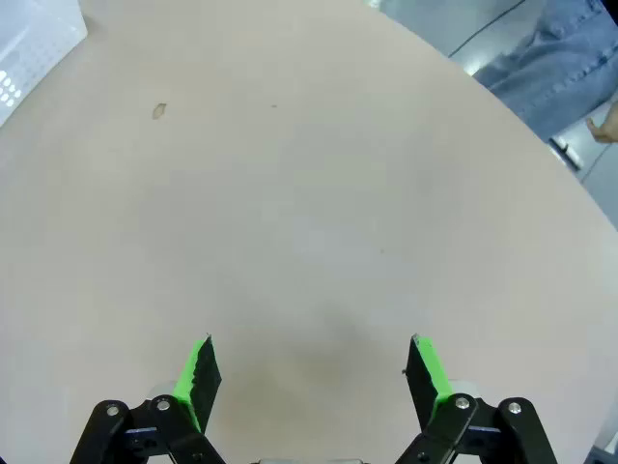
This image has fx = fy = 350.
Distance, the surface at [380, 198] to the surface at [100, 131]?
About 23.9 centimetres apart.
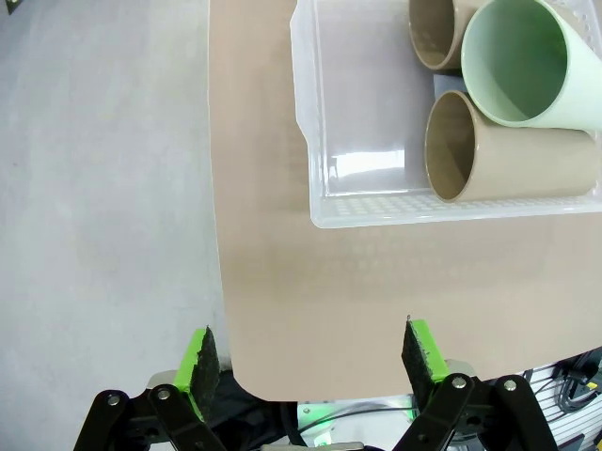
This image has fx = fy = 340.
Distance, the surface at [52, 47] to the surface at [537, 38]?
About 163.6 centimetres apart.
